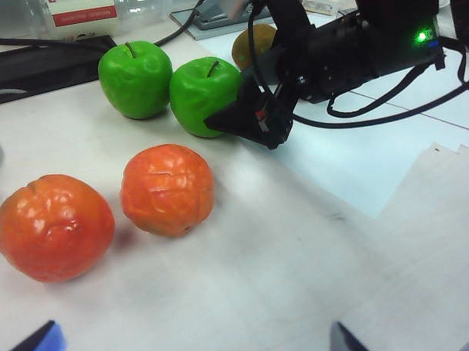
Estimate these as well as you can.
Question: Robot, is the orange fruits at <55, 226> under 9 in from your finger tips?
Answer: yes

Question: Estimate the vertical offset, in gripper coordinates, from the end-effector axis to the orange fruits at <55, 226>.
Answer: down: 2.1 in

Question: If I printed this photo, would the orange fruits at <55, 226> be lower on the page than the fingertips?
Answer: no

